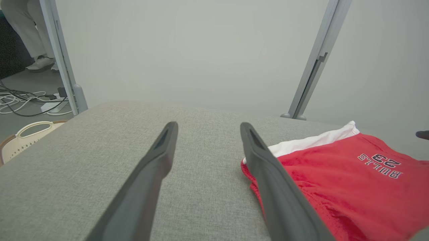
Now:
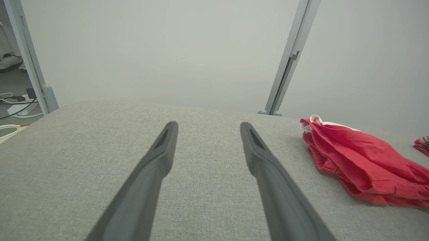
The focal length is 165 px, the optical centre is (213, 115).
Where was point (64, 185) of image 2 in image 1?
[101, 183]
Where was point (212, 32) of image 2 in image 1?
[237, 34]
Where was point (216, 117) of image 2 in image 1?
[242, 120]
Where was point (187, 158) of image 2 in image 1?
[217, 162]
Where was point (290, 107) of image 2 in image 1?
[315, 111]
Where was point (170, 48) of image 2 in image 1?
[194, 50]
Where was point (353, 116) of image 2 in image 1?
[384, 122]
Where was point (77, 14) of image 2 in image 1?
[107, 18]
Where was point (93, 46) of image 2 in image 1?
[120, 48]
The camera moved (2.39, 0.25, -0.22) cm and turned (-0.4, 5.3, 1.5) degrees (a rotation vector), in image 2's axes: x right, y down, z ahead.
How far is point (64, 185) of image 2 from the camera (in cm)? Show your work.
In image 1: (101, 183)
Lens distortion: too large to triangulate
Depth by eye ≈ 19.4 cm
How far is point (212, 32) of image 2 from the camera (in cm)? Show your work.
In image 1: (237, 34)
Lens distortion: small
With the camera's turn undone = (237, 34) rotated by (0.4, -5.3, -1.5) degrees = (220, 33)
Shift in x = 220 − 212 = 8 px, too small to triangulate
Depth by eye ≈ 60.0 cm
